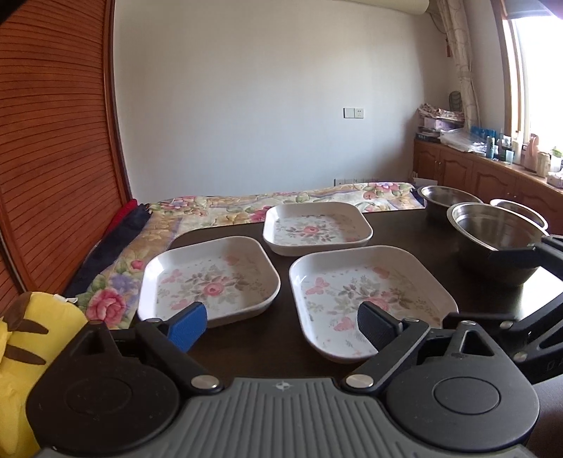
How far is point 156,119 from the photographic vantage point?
1712 millimetres

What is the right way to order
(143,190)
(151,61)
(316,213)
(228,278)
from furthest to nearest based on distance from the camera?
(143,190), (151,61), (316,213), (228,278)

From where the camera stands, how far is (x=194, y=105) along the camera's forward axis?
67.36 inches

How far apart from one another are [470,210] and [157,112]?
2.117 meters

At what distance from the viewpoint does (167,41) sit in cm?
141.0

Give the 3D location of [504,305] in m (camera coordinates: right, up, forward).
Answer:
(0.245, -0.069, 0.211)

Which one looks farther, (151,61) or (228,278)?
(151,61)

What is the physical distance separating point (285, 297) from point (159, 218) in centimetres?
97.3

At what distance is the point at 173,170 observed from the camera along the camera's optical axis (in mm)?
1930

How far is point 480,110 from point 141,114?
106.42 inches

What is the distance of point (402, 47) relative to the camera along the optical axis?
1583 mm

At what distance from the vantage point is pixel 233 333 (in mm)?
226

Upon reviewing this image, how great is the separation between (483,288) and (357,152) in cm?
199.2

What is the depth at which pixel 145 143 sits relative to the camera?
178.5cm

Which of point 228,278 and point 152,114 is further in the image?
point 152,114

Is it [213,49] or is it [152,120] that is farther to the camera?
[152,120]

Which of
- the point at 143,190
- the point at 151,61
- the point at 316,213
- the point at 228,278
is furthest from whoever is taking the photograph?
the point at 143,190

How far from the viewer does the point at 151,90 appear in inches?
62.45

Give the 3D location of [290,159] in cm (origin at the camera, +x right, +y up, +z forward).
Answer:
(4.0, 67.5, 200.7)

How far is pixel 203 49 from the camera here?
1500 millimetres

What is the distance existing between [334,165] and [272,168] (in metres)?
0.511

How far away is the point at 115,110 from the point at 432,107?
7.392ft

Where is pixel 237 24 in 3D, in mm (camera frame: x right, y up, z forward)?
(-367, 1664, 1432)
